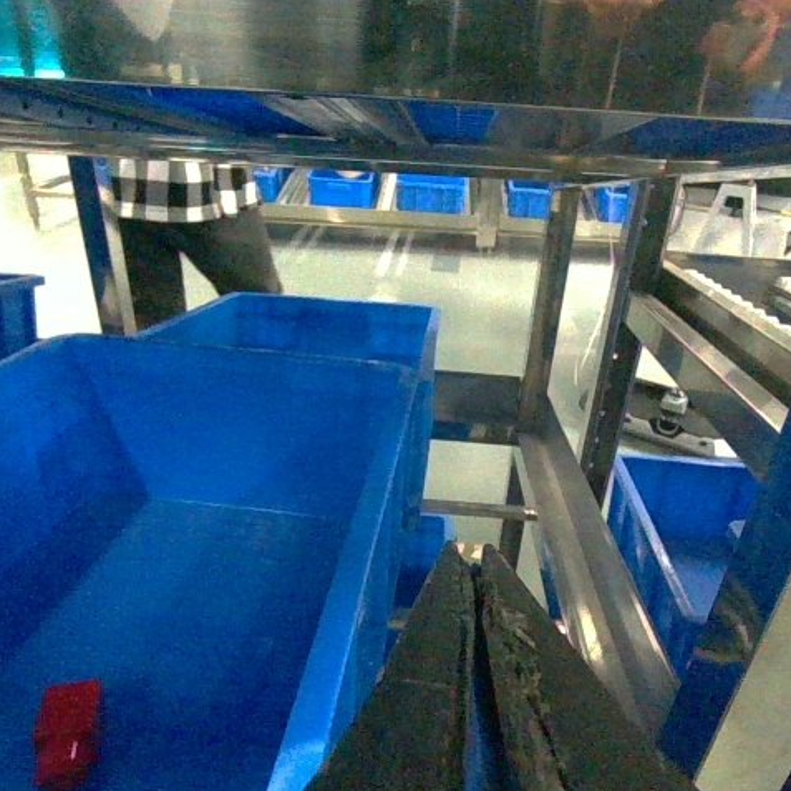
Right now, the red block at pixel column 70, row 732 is 0.365 metres from the gripper tips.
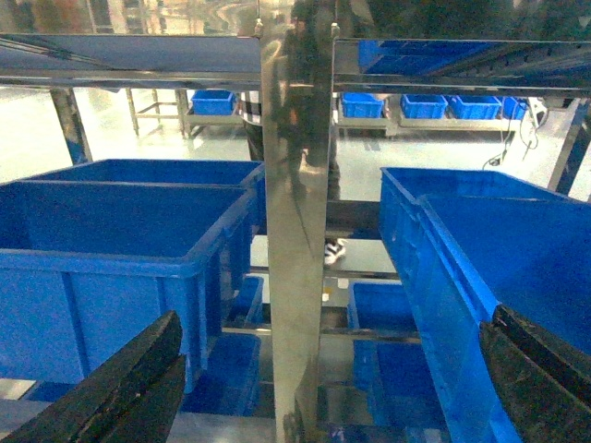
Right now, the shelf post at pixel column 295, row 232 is 0.137 metres from the gripper tips.
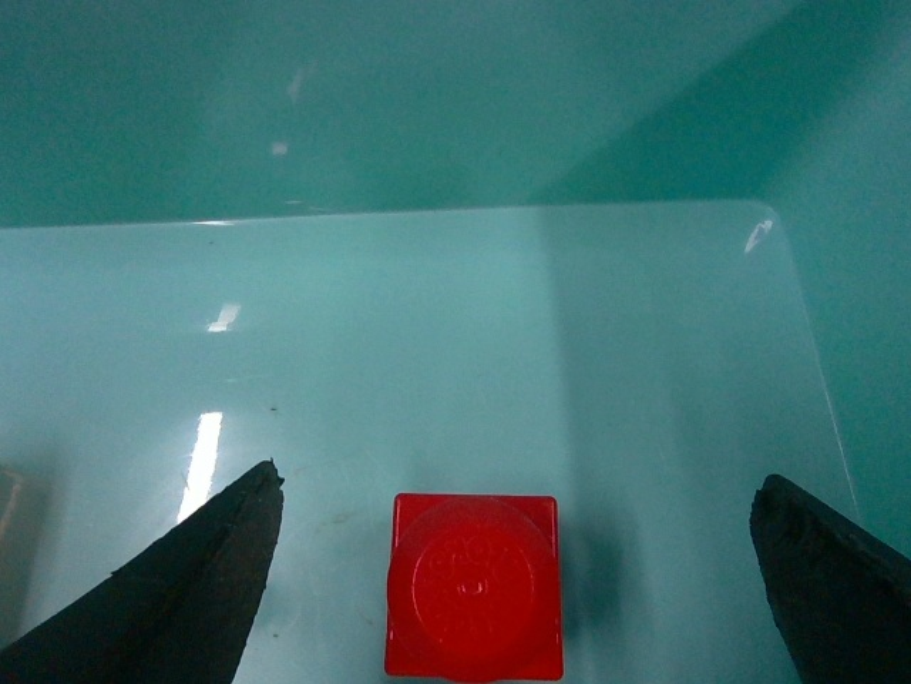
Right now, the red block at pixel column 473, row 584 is 0.023 metres from the gripper tips.
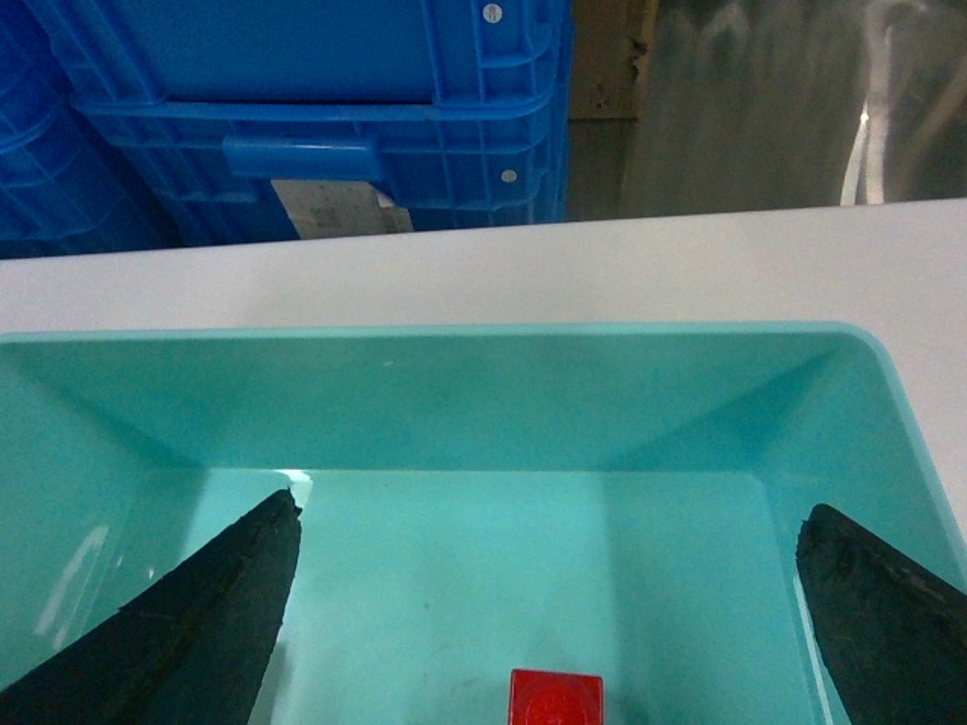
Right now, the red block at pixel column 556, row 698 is 0.108 metres from the gripper tips.
